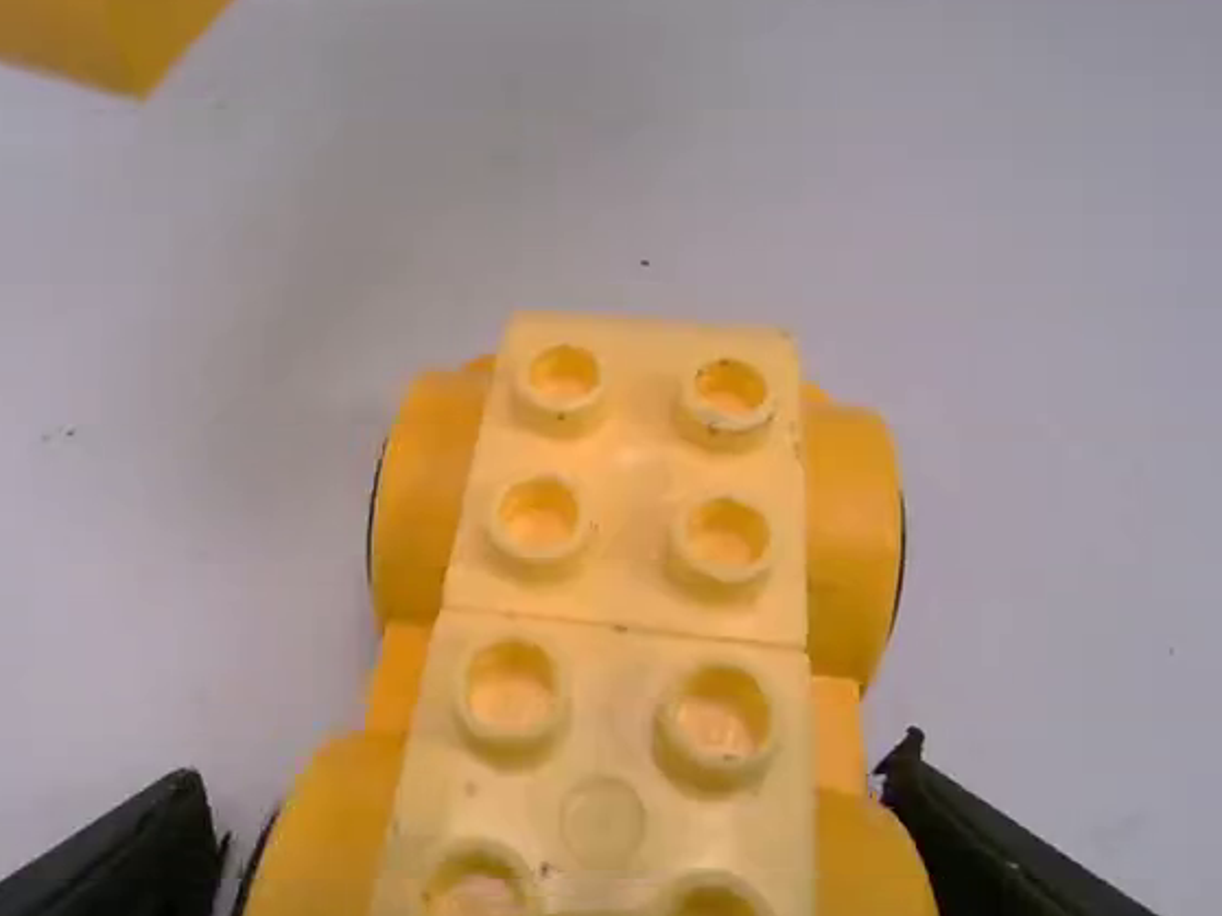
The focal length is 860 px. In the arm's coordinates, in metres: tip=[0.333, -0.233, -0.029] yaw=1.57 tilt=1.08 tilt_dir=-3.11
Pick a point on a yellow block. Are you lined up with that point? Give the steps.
Yellow block: at (597, 853)
Where the gripper would land if lowered vertically: (545, 812)
Gap right in the image ~ 0.007 m
Gap up in the image ~ -0.012 m
Image right, in the arm's axes = (cos(yaw), sin(yaw)) = (cos(1.57), sin(1.57)) = (0.001, 1.000)
Image up, in the arm's axes = (-sin(yaw), cos(yaw)) = (-1.000, 0.001)
Move = gap right * image right + gap up * image up = 0.007 * (0.001, 1.000) + (-0.012) * (-1.000, 0.001) = (0.012, 0.007) m
Target = tip + move = (0.333, -0.233) + (0.012, 0.007) = (0.345, -0.226) m
Distance to move = sqrt(0.012**2 + 0.007**2) = 0.014 m
Lined up (within 0.02 m)? 0.014 < 0.02, so yes
